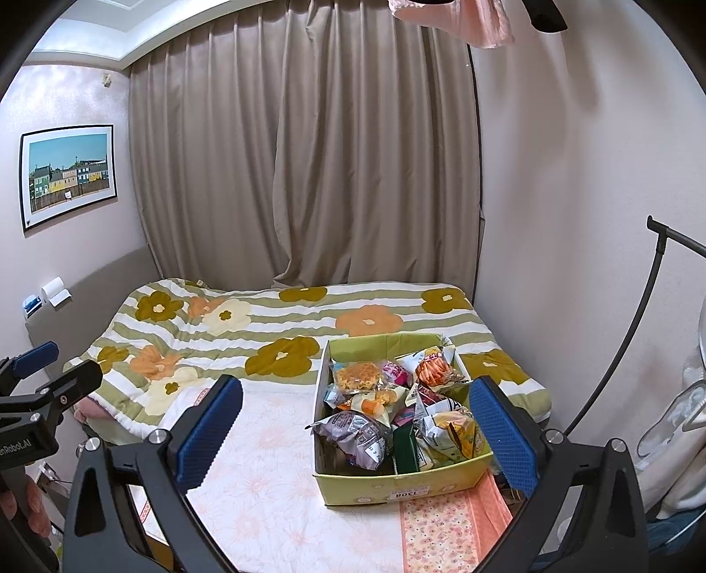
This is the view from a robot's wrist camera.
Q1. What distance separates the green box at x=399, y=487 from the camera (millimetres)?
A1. 287

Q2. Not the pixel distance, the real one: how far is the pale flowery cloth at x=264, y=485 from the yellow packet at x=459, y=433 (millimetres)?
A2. 330

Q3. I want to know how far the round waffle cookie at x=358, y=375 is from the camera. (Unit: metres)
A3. 0.442

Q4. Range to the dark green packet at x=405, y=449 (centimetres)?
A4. 32.7

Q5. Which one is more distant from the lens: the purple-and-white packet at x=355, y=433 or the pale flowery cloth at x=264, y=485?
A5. pale flowery cloth

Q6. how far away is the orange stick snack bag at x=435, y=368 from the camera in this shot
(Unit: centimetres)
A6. 40.2

